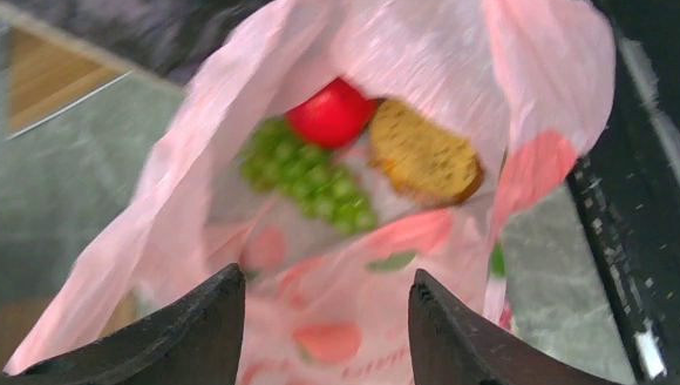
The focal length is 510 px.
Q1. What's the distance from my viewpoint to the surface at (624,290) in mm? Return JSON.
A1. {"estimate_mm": 345}

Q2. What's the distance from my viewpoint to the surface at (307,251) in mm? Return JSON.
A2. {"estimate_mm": 460}

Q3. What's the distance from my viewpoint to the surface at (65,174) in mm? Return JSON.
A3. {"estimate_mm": 640}

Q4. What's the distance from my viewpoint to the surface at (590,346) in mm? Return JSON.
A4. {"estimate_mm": 345}

